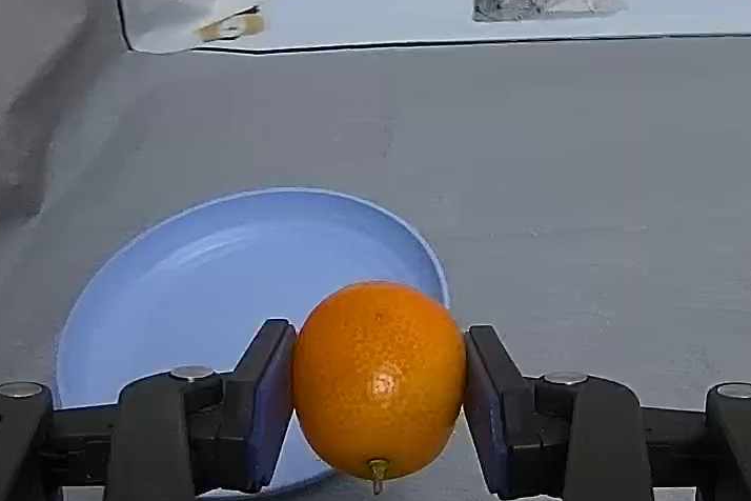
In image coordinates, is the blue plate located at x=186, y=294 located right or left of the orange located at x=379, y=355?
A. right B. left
B. left
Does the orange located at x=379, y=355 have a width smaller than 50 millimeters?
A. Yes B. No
A. Yes
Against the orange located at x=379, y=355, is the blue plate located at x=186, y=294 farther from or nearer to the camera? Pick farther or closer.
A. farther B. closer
A. farther
